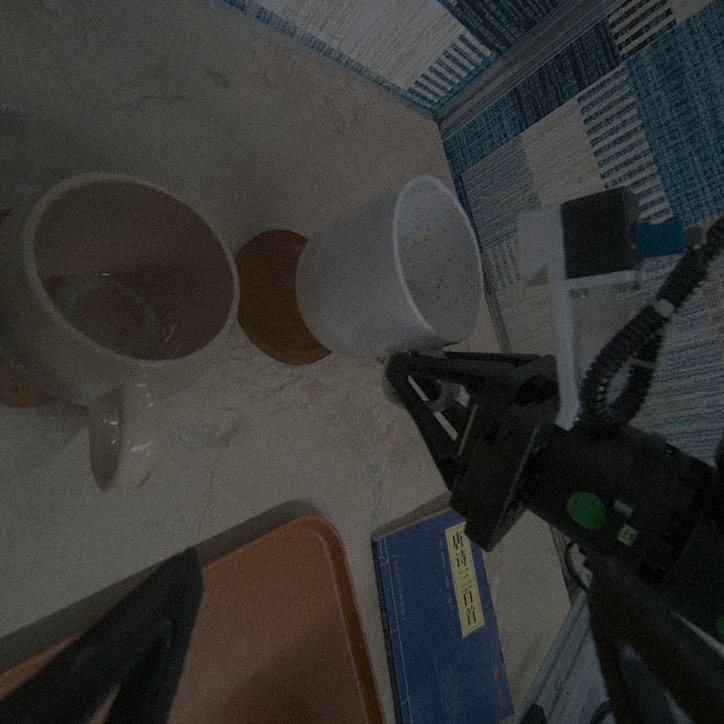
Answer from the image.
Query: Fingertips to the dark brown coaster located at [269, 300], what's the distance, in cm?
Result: 26.4 cm.
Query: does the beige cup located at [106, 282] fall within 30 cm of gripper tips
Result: Yes.
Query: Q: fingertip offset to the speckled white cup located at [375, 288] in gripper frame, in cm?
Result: 0.6 cm to the left; 2.0 cm up; 13.9 cm forward.
